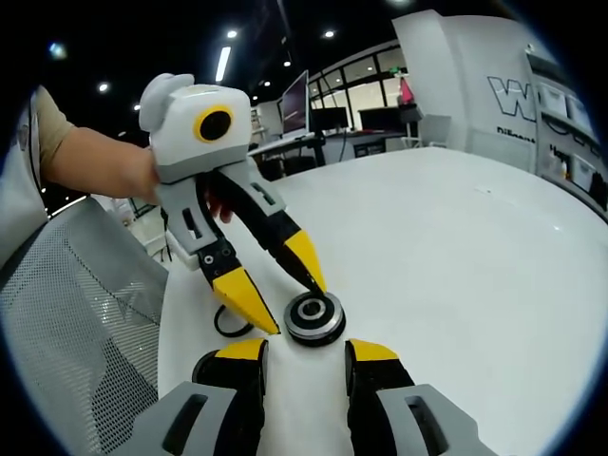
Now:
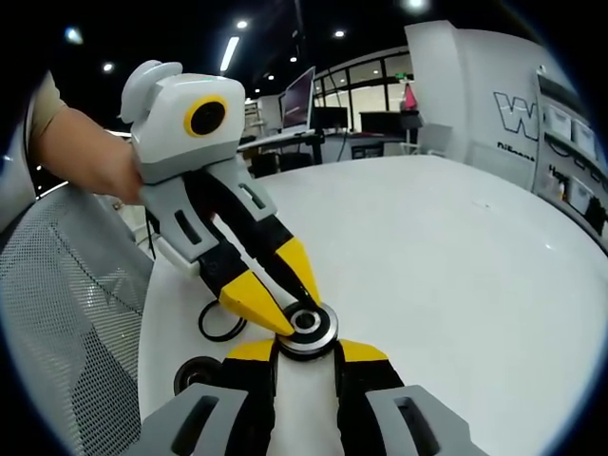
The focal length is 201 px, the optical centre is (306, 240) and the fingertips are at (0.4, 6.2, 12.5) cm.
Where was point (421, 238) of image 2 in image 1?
[423, 228]
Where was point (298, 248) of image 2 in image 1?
[305, 240]
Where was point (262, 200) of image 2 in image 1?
[272, 197]
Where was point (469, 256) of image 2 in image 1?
[472, 241]
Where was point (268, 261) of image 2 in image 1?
[278, 252]
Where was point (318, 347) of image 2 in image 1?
[323, 332]
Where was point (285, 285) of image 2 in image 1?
[294, 274]
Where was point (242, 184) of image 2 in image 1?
[254, 183]
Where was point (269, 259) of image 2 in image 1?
[279, 250]
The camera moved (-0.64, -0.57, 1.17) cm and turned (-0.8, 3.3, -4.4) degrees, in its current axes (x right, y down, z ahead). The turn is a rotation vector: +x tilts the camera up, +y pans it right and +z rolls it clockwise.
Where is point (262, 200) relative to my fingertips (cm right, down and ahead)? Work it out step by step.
Same point in image 1: (272, 197)
Lens distortion: small
With the camera's turn undone = (272, 197) rotated by (0.8, -3.3, 4.4) degrees = (263, 191)
Parallax in y = 191 - 200 = -9 px, too small to triangulate
Depth by eye ≈ 13.5 cm
Right of the camera = (x - centre x) × depth / focal length = (262 - 306) × 13.5 / 201 = -3.0 cm
Down from the camera = (y - centre y) × depth / focal length = (200 - 240) × 13.5 / 201 = -2.7 cm
Offset = (right, down, depth) - fingertips = (-3.0, -2.7, 13.5) - (0.4, 6.2, 12.5) = (-3.4, -8.9, 1.0) cm
Between the fingers? no
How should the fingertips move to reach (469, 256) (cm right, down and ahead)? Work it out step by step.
Same point in image 1: (472, 241)
Lens distortion: large, but it has little effect on this depth
With the camera's turn undone = (472, 241) rotated by (0.8, -3.3, 4.4) degrees = (453, 250)
Parallax in x = 453 - 469 = -16 px
Pixels from centre = 453 - 306 = 147 px
Depth = (focal length × move right - pixels from centre × move ahead) / parallax = (201 × (-0.64) - 147 × 1.17) / (-16) = (-128.64 - 171.99) / (-16) = -300.63 / (-16) = 18.8 cm
Right of the camera ≈ 20.2 cm
Down from the camera ≈ 1.9 cm
Offset = (right, down, depth) - fingertips = (20.2, 1.9, 18.8) - (0.4, 6.2, 12.5) = (19.8, -4.3, 6.3) cm
Between the fingers? no
